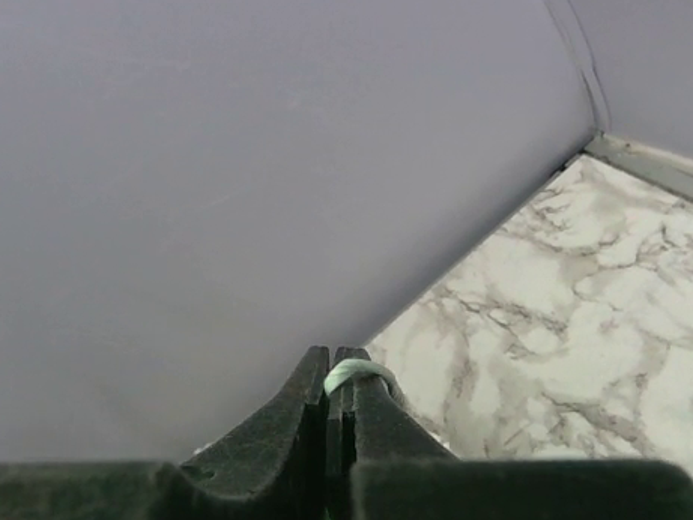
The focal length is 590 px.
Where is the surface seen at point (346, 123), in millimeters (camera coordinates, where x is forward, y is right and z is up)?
(577, 0, 131)

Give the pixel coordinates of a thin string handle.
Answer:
(351, 367)

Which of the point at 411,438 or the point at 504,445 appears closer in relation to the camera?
the point at 411,438

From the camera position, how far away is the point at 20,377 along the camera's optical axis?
58.3cm

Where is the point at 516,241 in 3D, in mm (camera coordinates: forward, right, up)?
(633, 183, 20)

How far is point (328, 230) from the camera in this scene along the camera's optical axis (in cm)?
62.4

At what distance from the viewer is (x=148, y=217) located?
0.550 m

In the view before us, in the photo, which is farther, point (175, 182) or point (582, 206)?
point (582, 206)

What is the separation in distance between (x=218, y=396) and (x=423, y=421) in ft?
0.823

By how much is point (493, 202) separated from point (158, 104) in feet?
1.244

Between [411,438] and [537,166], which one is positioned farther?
[537,166]

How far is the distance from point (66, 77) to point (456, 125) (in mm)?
365

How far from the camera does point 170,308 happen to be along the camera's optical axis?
60.3 centimetres

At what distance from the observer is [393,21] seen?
1.798 ft

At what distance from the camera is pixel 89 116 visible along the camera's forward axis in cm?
49.7

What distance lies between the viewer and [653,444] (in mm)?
420

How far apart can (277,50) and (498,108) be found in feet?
0.799

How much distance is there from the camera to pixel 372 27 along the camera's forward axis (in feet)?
1.785
